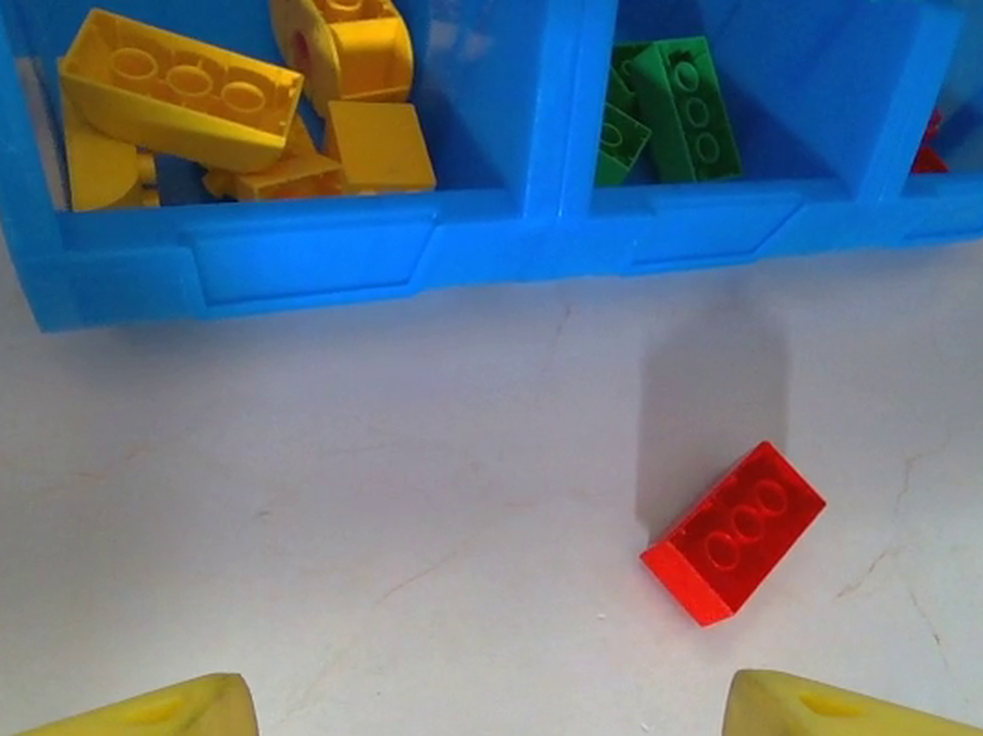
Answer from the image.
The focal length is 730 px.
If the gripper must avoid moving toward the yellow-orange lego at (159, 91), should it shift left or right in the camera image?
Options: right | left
right
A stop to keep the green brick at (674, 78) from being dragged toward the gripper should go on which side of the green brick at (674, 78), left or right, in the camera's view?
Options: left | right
left
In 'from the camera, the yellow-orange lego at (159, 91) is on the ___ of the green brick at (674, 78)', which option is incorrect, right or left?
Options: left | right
right
